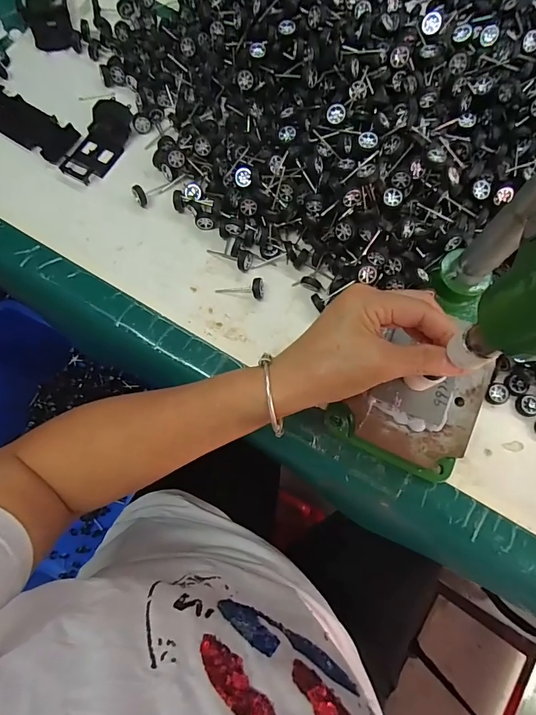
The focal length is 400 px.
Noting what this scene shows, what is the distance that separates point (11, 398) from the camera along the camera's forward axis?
973mm

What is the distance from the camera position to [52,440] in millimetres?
282

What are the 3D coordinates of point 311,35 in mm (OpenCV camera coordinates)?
(41, -306, 379)

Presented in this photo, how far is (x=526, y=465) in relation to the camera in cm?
35.0

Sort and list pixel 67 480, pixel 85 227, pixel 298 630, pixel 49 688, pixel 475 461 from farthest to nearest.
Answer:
pixel 85 227
pixel 475 461
pixel 298 630
pixel 67 480
pixel 49 688

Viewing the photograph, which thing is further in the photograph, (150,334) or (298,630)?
(150,334)

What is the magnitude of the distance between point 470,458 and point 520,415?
0.062m

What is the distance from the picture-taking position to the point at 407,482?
0.346m

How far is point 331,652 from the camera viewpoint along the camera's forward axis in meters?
0.293

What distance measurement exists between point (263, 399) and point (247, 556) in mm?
237

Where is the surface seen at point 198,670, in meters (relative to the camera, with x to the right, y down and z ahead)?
(-0.036, 0.162, 0.207)

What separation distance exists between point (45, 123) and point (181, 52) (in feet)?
0.554

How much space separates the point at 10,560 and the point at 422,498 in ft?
0.991

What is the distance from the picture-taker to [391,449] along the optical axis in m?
0.327

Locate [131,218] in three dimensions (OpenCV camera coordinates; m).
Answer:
(-0.143, -0.145, 0.416)

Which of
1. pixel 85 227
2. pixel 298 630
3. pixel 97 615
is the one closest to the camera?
pixel 97 615

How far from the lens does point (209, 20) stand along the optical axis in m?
0.441

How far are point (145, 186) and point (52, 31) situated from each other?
243 mm

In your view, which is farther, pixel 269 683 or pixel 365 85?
pixel 365 85

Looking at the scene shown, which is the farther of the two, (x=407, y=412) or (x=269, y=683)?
(x=407, y=412)

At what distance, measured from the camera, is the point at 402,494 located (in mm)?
344

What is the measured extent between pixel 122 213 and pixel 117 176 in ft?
0.153

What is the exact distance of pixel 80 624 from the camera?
0.208m
